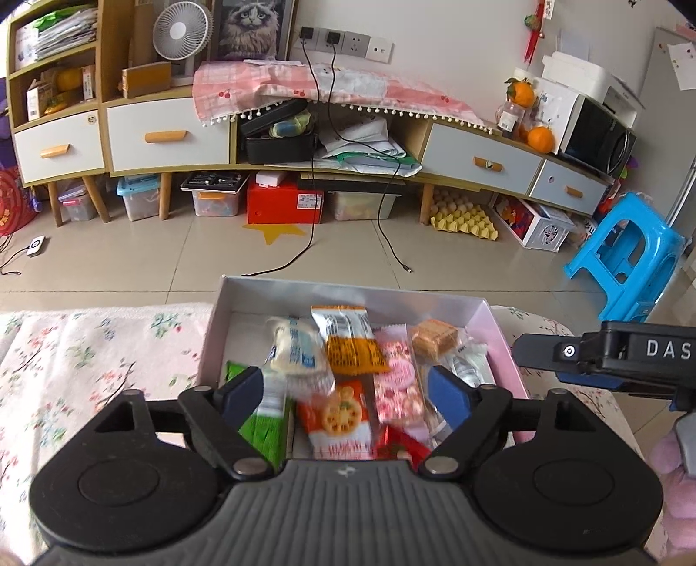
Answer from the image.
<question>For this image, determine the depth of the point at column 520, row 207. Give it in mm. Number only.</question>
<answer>1176</answer>
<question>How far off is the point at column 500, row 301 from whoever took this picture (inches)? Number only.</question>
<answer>35.8</answer>
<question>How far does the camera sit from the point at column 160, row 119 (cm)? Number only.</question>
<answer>65.1</answer>
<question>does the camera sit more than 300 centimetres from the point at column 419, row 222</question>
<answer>No.</answer>
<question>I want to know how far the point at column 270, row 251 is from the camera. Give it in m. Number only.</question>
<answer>0.876</answer>
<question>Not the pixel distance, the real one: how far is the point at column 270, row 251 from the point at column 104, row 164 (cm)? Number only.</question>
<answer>58.7</answer>
